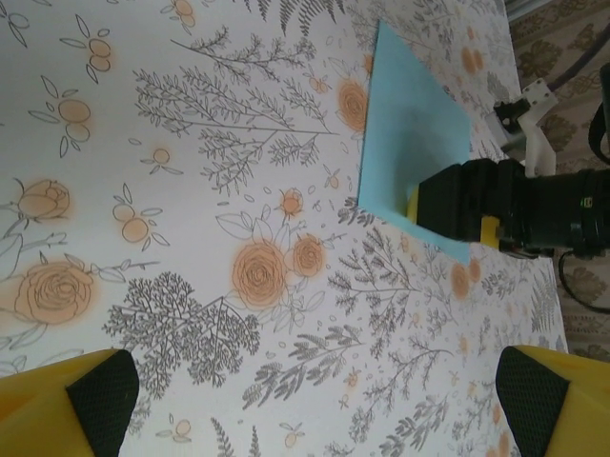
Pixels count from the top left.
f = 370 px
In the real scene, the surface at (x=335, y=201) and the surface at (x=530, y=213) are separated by 145 mm, point to point.
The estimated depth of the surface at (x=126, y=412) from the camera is 91 mm.
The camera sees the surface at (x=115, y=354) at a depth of 86 mm.
